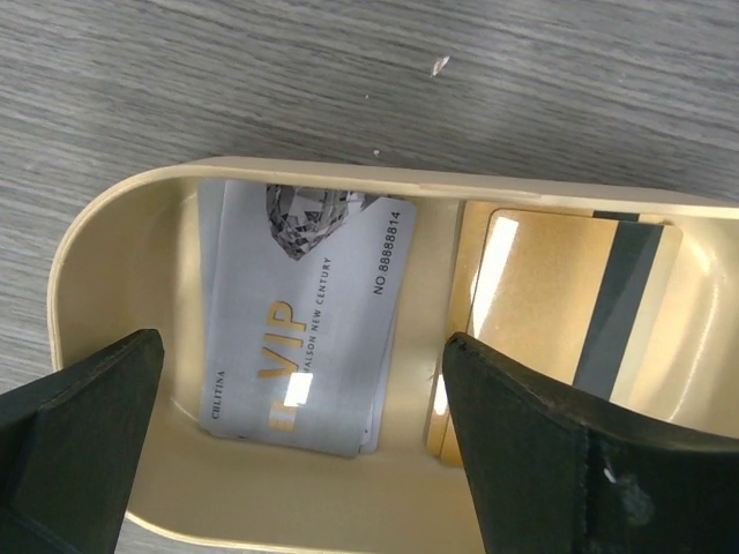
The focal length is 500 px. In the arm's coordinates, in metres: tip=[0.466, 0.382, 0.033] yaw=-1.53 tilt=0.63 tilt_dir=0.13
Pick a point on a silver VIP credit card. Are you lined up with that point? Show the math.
Silver VIP credit card: at (310, 289)
Spot straight below the gripper: (298, 339)
Gap right in the picture: about 0.004 m
Gap up in the picture: about 0.016 m
Picture right, in the arm's axes = (cos(yaw), sin(yaw)) = (cos(-1.53), sin(-1.53)) = (0.041, -0.999)
Picture up, in the arm's axes = (-sin(yaw), cos(yaw)) = (0.999, 0.041)
Move = gap right * picture right + gap up * picture up = 0.004 * (0.041, -0.999) + 0.016 * (0.999, 0.041) = (0.016, -0.003) m
New position = tip + move = (0.466, 0.382) + (0.016, -0.003) = (0.482, 0.379) m
Distance to move = sqrt(0.016^2 + (-0.003)^2) = 0.016 m
Lined up (within 0.02 m)? 0.016 < 0.02, so yes
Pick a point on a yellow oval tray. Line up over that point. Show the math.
Yellow oval tray: at (102, 231)
Spot straight below the gripper: (298, 339)
Gap right in the picture: about -0.047 m
Gap up in the picture: about 0.037 m
Picture right, in the arm's axes = (cos(yaw), sin(yaw)) = (cos(-1.53), sin(-1.53)) = (0.041, -0.999)
Picture up, in the arm's axes = (-sin(yaw), cos(yaw)) = (0.999, 0.041)
Move = gap right * picture right + gap up * picture up = -0.047 * (0.041, -0.999) + 0.037 * (0.999, 0.041) = (0.035, 0.048) m
New position = tip + move = (0.466, 0.382) + (0.035, 0.048) = (0.501, 0.430) m
Distance to move = sqrt(0.035^2 + 0.048^2) = 0.059 m
Lined up before the move (within 0.02 m)? 0.059 >= 0.02, so no
